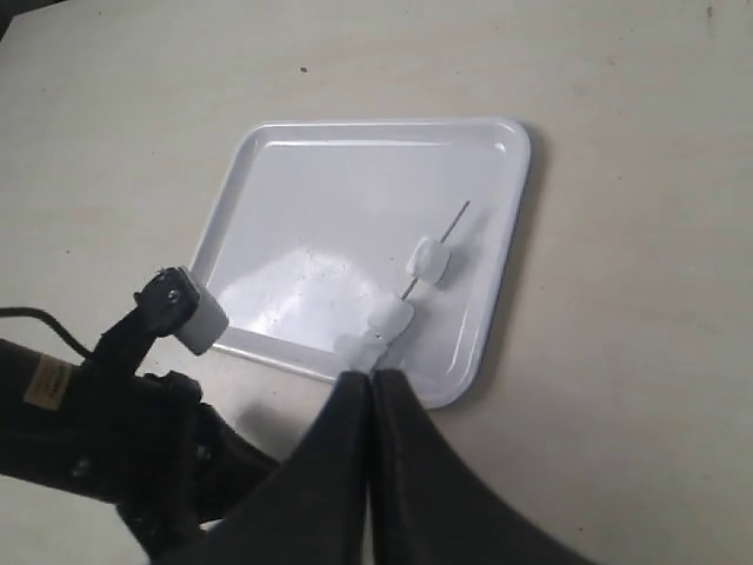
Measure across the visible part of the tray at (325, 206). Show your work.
True size ≈ 19.1 cm
Edge pixels: (319, 378), (387, 121)
Size in pixels = √((387 − 319)² + (378 − 121)²) = 266 px
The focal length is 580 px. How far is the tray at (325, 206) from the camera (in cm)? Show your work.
Distance = focal length × true size ÷ size in pixels = 580 × 19.1 ÷ 266 = 41.6 cm
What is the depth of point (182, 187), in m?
0.530
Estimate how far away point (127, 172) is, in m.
0.581
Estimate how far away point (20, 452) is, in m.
0.246
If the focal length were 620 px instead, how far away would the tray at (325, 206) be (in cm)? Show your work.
Distance = focal length × true size ÷ size in pixels = 620 × 19.1 ÷ 266 = 44.5 cm
